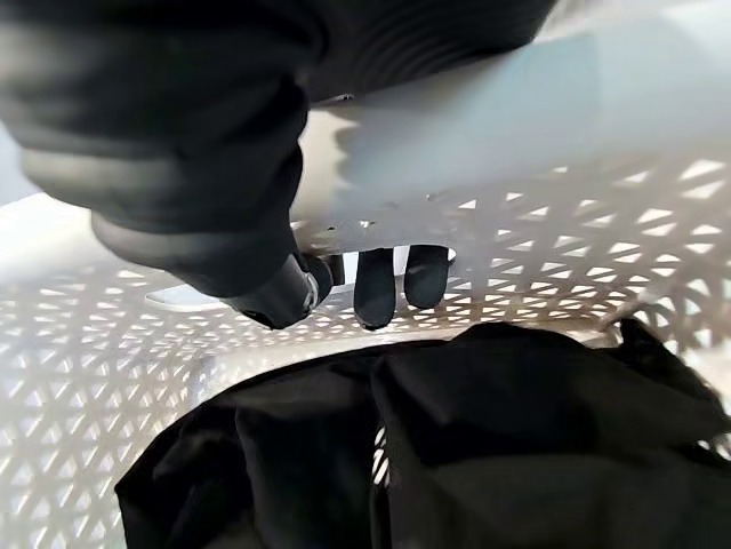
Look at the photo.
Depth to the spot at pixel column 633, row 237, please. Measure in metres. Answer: 0.110
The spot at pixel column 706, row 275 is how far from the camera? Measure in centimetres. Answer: 12.3
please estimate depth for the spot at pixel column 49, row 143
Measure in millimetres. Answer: 43
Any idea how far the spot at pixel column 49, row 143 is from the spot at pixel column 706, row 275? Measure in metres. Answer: 0.180
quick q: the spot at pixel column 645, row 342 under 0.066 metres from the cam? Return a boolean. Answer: false
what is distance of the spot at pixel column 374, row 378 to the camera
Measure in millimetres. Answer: 157
